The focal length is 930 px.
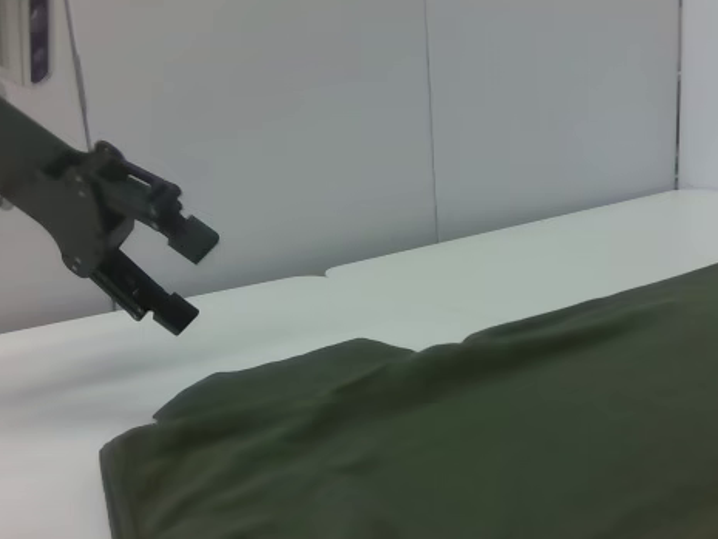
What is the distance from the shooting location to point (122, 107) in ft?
2.814

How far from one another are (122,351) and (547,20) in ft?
2.163

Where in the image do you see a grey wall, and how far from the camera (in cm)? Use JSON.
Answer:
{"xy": [332, 88], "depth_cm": 97.2}

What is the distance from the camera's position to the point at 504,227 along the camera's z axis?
112.6 centimetres

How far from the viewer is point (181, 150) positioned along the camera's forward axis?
2.931 feet

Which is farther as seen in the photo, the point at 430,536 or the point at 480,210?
the point at 480,210

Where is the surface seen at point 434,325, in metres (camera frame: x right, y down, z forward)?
(0.059, 0.043, 0.723)

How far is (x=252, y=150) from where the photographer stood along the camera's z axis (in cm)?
93.3

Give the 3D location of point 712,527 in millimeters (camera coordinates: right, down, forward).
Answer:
(145, 106, 381)

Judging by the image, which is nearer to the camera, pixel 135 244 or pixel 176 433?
pixel 176 433

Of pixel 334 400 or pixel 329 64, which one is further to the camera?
pixel 329 64

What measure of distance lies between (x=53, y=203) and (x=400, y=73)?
0.537 metres

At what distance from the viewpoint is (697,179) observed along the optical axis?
1.240m

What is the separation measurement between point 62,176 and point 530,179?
698 mm

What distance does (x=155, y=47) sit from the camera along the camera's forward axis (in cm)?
86.8

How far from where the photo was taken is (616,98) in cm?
118.2

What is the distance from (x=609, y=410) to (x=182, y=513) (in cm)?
23.8

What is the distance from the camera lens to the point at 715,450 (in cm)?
45.5
